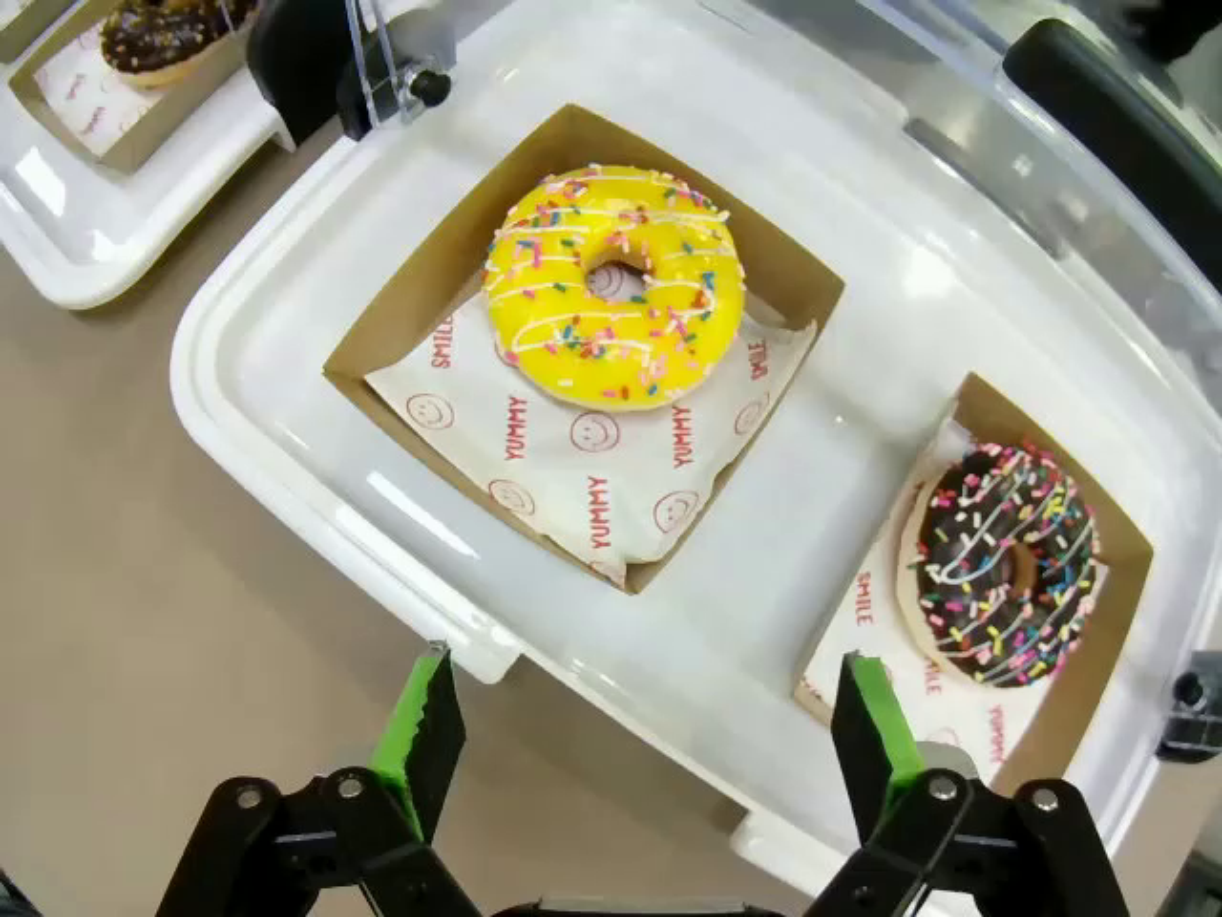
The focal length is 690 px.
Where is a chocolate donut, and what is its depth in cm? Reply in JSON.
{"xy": [155, 42], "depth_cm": 23.8}
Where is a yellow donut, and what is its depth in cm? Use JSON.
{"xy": [600, 354], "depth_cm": 22.2}
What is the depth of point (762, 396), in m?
0.252
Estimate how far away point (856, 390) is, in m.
0.265
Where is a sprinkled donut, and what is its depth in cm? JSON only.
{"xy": [995, 591], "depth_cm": 21.9}
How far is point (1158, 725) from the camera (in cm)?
23.3
